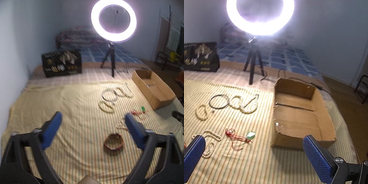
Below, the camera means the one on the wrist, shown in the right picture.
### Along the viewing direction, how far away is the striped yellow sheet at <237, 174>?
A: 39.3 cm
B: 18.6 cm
B

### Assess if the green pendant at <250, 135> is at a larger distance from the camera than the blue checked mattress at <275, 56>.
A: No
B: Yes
A

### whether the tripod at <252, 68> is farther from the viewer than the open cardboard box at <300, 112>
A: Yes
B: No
A

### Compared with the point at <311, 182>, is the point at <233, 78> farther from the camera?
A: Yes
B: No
A

